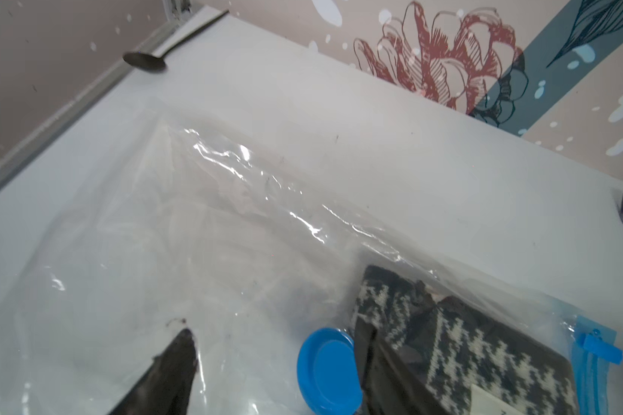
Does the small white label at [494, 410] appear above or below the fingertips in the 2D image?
Below

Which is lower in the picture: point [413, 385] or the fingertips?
Point [413, 385]

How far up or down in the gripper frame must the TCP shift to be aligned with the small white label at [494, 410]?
Down 0.127 meters

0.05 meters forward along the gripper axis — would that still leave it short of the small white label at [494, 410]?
No

